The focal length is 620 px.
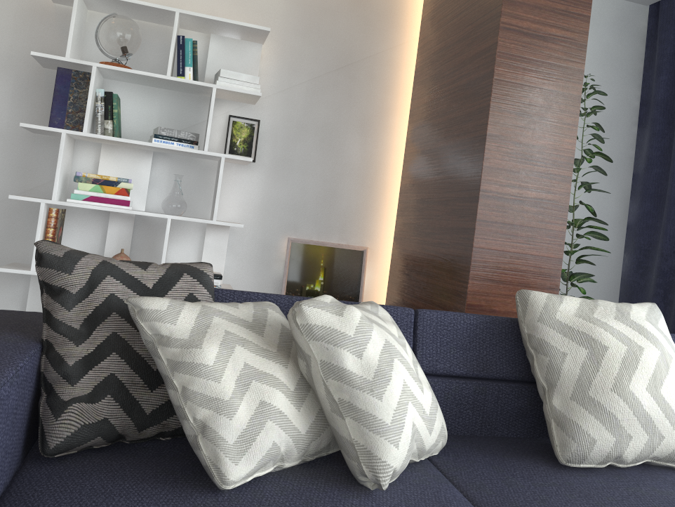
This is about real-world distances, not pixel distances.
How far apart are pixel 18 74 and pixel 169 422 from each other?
2.74 metres

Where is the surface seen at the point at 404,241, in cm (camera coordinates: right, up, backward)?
(38, 7, -355)

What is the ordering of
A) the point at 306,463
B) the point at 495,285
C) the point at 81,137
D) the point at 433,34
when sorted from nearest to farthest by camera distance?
the point at 306,463
the point at 495,285
the point at 81,137
the point at 433,34

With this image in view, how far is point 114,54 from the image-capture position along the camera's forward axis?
3.17 m

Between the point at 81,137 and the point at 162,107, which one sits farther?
the point at 162,107

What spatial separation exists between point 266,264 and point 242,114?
893 mm

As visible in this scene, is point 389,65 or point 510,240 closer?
point 510,240

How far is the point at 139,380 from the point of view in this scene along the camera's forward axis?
125cm

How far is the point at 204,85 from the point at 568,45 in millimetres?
1821

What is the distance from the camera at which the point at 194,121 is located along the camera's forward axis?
11.5ft

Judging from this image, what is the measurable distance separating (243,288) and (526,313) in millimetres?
2267

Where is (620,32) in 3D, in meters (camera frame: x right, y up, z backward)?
(1.90, 1.47, -4.02)

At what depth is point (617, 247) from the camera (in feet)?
13.5

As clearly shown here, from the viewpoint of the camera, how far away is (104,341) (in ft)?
4.03

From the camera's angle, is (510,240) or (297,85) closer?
(510,240)

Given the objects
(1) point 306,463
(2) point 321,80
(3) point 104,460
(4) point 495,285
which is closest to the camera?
(3) point 104,460

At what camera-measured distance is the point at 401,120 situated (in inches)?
150

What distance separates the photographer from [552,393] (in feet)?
4.98

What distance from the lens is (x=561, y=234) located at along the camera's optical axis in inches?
111

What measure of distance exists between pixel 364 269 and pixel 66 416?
2728 mm

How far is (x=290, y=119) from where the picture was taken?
3649 millimetres

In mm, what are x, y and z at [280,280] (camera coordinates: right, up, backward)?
(-339, -158, -3706)

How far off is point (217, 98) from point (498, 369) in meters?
2.48
